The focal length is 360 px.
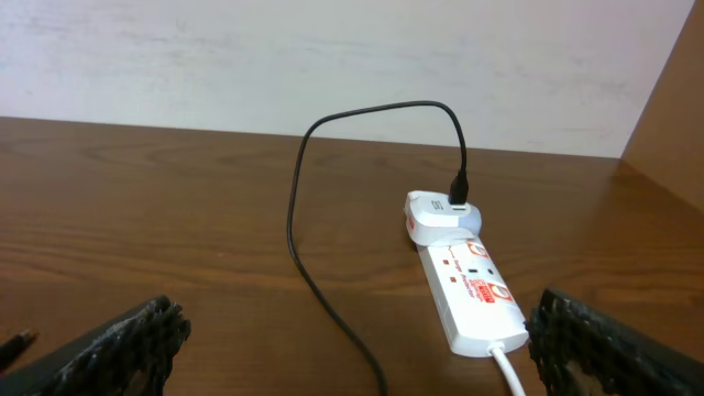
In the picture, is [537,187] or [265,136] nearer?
[537,187]

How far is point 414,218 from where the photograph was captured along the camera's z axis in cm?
35.1

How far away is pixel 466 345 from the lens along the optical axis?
268mm

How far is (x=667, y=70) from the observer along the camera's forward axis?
57.6cm

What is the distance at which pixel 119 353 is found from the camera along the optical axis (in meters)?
0.075

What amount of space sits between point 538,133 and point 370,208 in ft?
1.286

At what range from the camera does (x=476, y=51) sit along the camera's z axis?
1.839 feet

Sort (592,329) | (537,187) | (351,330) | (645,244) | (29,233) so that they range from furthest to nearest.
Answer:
1. (537,187)
2. (645,244)
3. (29,233)
4. (351,330)
5. (592,329)

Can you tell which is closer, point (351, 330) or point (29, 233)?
point (351, 330)

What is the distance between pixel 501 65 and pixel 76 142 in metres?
0.670

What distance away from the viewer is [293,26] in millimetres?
532

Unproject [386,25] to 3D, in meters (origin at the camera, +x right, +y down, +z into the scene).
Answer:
(0.057, -0.256, 0.536)

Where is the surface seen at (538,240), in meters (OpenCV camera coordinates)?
(0.219, 0.051, 0.410)

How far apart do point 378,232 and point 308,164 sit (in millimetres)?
180

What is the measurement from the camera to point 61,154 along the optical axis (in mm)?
498

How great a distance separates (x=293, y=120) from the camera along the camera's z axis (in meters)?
0.603

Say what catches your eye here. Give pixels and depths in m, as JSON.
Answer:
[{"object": "socket", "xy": [468, 279], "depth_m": 0.307}]

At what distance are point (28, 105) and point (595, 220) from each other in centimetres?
86.1
